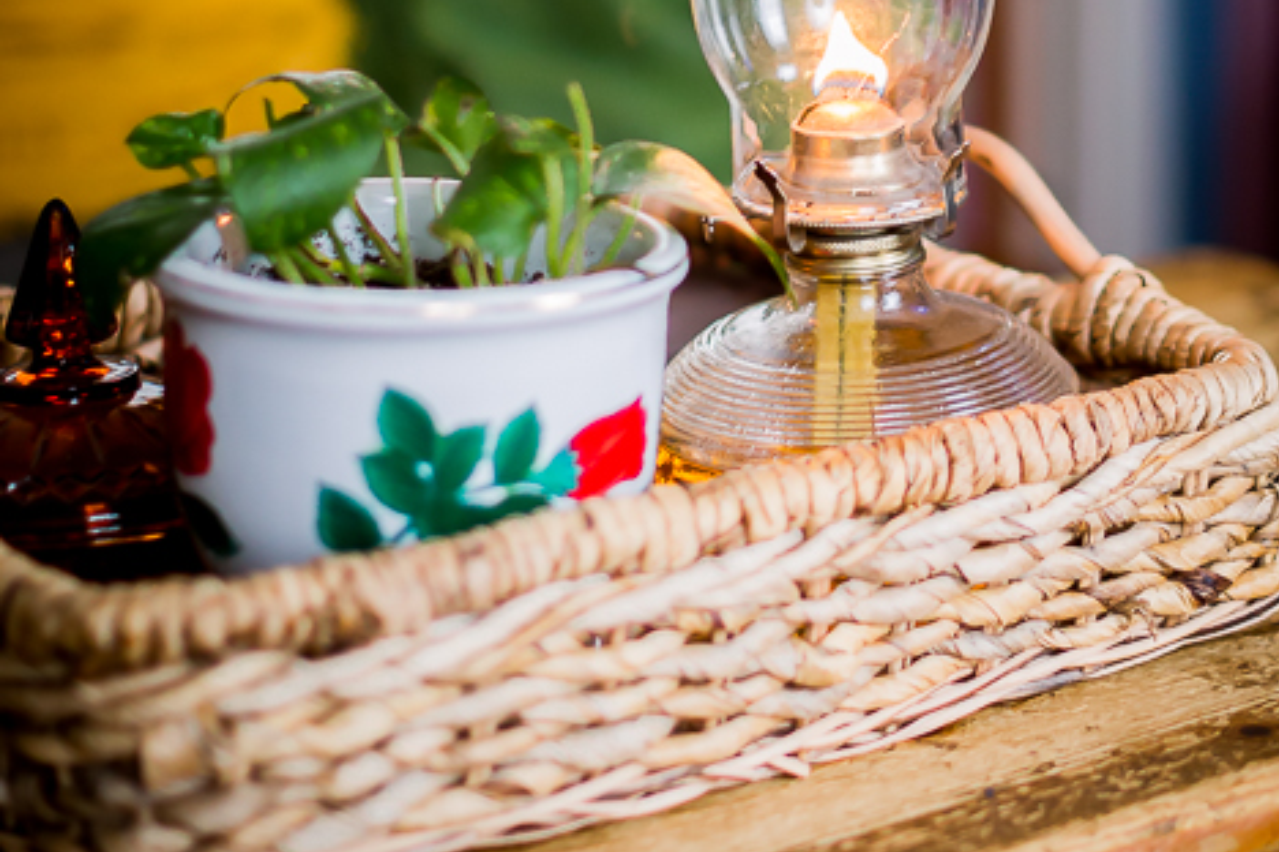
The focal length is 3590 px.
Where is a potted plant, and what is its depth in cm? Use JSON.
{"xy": [397, 312], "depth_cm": 98.8}
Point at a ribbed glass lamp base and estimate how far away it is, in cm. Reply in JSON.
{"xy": [843, 372], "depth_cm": 111.7}
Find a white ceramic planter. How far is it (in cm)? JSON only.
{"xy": [433, 375], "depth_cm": 99.4}
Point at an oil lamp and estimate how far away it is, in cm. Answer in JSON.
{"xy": [843, 25], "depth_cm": 114.1}
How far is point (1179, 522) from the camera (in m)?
1.09
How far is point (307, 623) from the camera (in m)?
0.96
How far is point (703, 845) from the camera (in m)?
1.00
